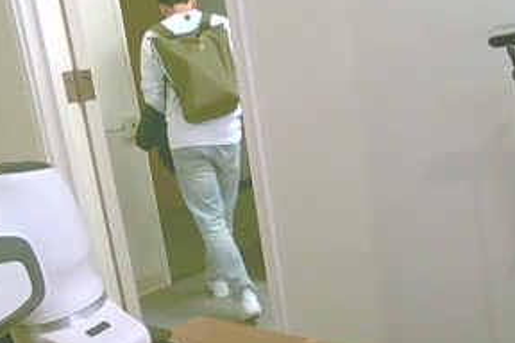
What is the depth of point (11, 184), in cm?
55.5
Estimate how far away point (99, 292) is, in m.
0.621
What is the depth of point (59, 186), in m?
0.586
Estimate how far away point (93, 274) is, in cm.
62.1
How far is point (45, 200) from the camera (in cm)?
57.2
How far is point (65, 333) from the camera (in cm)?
59.4
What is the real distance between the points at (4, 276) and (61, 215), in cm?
7.5
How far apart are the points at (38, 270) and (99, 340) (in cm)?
7.9
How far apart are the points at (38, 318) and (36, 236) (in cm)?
7.3
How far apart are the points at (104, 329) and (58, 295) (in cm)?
4.8
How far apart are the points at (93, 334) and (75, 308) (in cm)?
2.8
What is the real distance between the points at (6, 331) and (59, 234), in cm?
8.9
